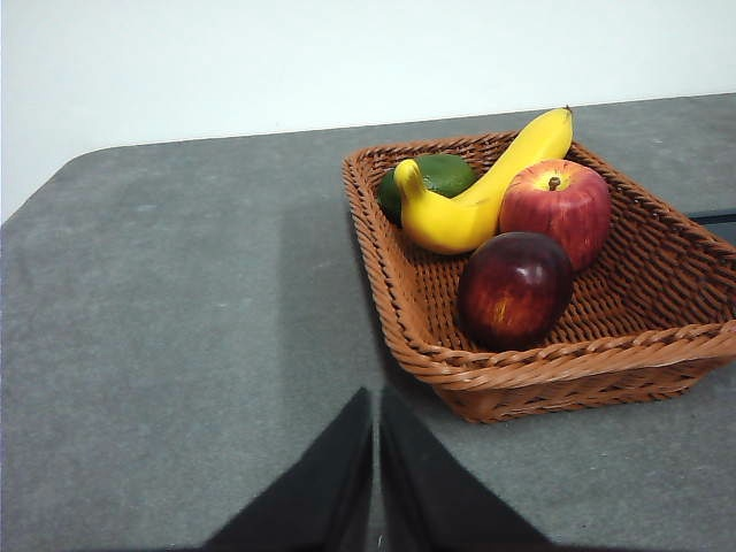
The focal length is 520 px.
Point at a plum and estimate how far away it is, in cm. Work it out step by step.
Pixel: (514, 288)
Endpoints: (458, 286), (571, 296)
Size in the image = √((571 − 458)² + (296 − 286)²) = 113 px
Actual size ≈ 6.0 cm
Distance = focal length × actual size / size in the image = 520 × 6.0 / 113 = 27.6 cm
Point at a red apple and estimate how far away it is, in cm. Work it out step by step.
Pixel: (556, 211)
Endpoints: (511, 183), (608, 232)
Size in the image = √((608 − 511)² + (232 − 183)²) = 109 px
Actual size ≈ 6.8 cm
Distance = focal length × actual size / size in the image = 520 × 6.8 / 109 = 32.4 cm
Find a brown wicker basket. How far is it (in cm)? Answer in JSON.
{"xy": [551, 374], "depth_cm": 21.2}
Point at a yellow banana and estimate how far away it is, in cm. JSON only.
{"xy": [474, 196], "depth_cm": 37.6}
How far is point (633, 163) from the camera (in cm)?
54.8
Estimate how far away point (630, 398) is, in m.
0.264
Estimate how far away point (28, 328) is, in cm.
35.0
